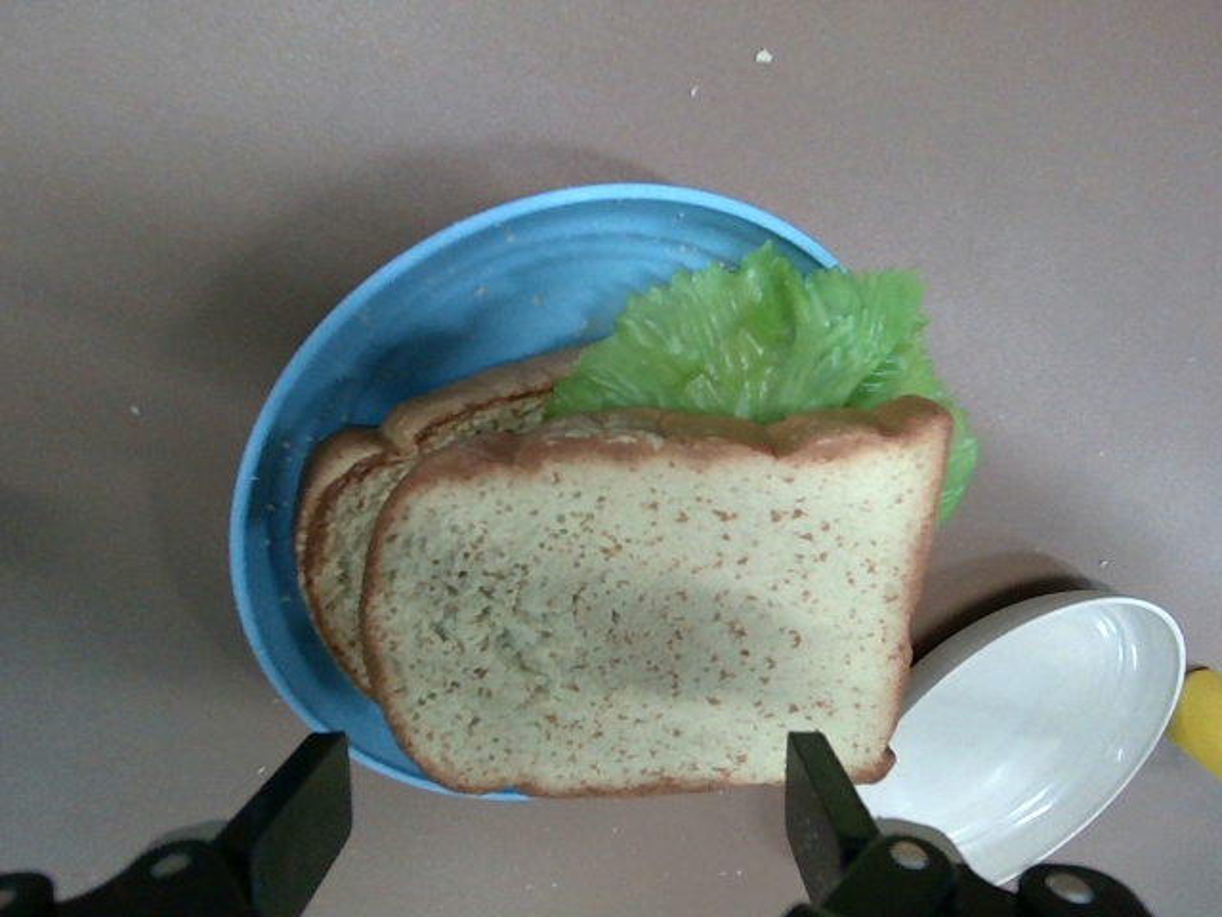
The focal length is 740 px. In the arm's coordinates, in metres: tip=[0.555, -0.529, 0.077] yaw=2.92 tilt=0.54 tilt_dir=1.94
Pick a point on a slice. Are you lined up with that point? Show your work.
Slice: pixel (613, 600)
Spot straight below the gripper: (559, 713)
Gap right in the picture: about 0.015 m
Gap up in the picture: about 0.030 m
Picture right, in the arm's axes = (cos(yaw), sin(yaw)) = (cos(2.92), sin(2.92)) = (-0.976, 0.220)
Picture up, in the arm's axes = (-sin(yaw), cos(yaw)) = (-0.220, -0.976)
Move = gap right * picture right + gap up * picture up = 0.015 * (-0.976, 0.220) + 0.030 * (-0.220, -0.976) = (-0.021, -0.026) m
New position = tip + move = (0.555, -0.529) + (-0.021, -0.026) = (0.534, -0.555) m
Length of the move = sqrt((-0.021)^2 + (-0.026)^2) = 0.033 m
Lined up (within 0.02 m)? 0.033 >= 0.02, so no
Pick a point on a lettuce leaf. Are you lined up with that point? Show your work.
Lettuce leaf: pixel (760, 342)
Spot straight below the gripper: (559, 713)
Gap right in the picture: about 0.055 m
Gap up in the picture: about 0.077 m
Picture right, in the arm's axes = (cos(yaw), sin(yaw)) = (cos(2.92), sin(2.92)) = (-0.976, 0.220)
Picture up, in the arm's axes = (-sin(yaw), cos(yaw)) = (-0.220, -0.976)
Move = gap right * picture right + gap up * picture up = 0.055 * (-0.976, 0.220) + 0.077 * (-0.220, -0.976) = (-0.071, -0.063) m
New position = tip + move = (0.555, -0.529) + (-0.071, -0.063) = (0.484, -0.592) m
Length of the move = sqrt((-0.071)^2 + (-0.063)^2) = 0.095 m
Lined up (within 0.02 m)? 0.095 >= 0.02, so no
